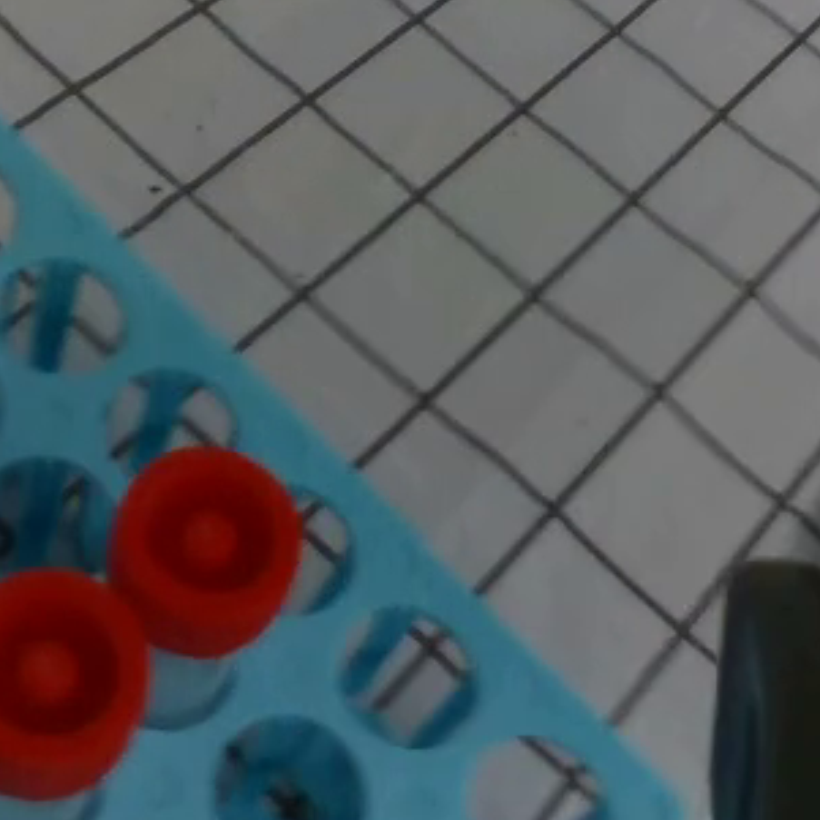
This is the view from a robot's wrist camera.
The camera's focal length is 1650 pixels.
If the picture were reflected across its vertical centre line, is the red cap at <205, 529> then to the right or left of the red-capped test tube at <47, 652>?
left
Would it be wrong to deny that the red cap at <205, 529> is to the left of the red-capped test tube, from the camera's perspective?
no
